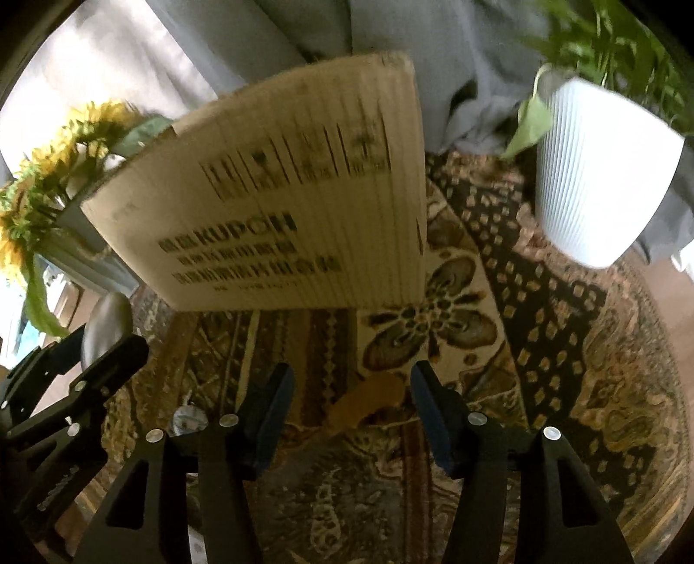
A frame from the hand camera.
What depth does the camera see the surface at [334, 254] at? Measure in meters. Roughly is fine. Roughly 0.14 m.
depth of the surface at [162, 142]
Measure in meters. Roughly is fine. 0.08 m, roughly.
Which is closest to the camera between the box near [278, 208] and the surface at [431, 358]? That would be the box near [278, 208].
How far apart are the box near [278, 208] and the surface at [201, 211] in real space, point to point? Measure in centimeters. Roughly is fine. roughly 4 cm
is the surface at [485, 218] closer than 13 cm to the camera No.
